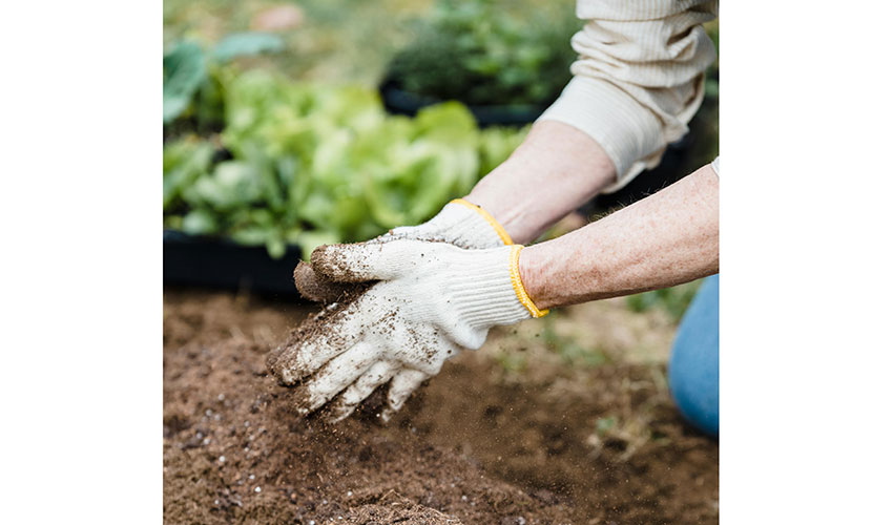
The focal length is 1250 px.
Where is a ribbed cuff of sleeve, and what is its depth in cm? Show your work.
Location: (610, 124)
Endpoints: (565, 87), (656, 163)
Span in the image = sqrt((656 - 565)**2 + (163 - 87)**2) = 119 px
True span ~ 10.3 cm
Depth = focal length * true span / span in the image = 1250 * 10.3 / 119 = 108.2 cm
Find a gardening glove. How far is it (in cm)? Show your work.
Location: (398, 319)
Endpoints: (278, 376), (518, 256)
Span in the image = sqrt((518 - 278)**2 + (376 - 256)**2) = 268 px
True span ~ 21.2 cm
Depth = focal length * true span / span in the image = 1250 * 21.2 / 268 = 98.9 cm
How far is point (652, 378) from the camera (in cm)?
143.9
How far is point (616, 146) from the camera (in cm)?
109.1
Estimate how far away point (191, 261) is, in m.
1.575
